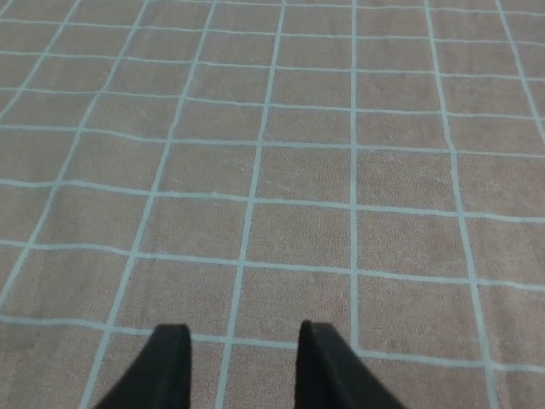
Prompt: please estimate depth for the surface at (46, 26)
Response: 426 mm.

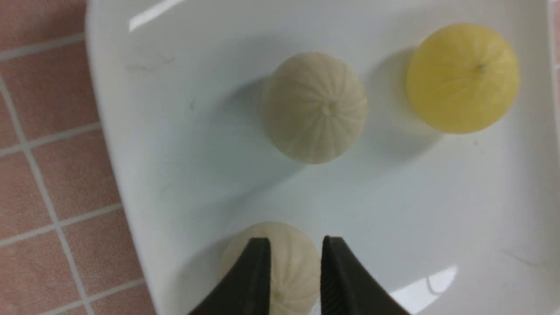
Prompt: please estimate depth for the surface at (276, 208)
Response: 205 mm.

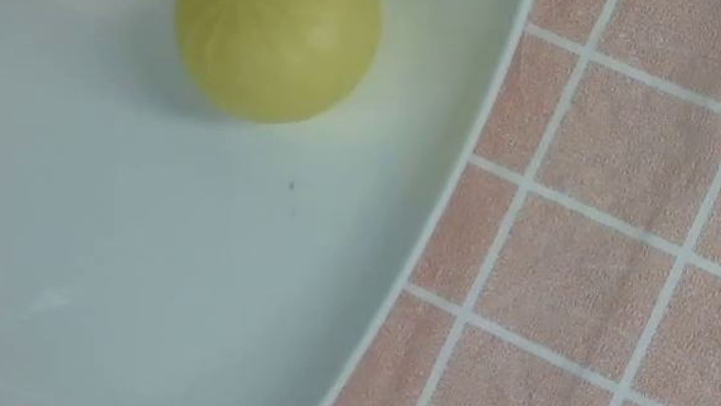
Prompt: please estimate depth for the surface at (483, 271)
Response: 325 mm.

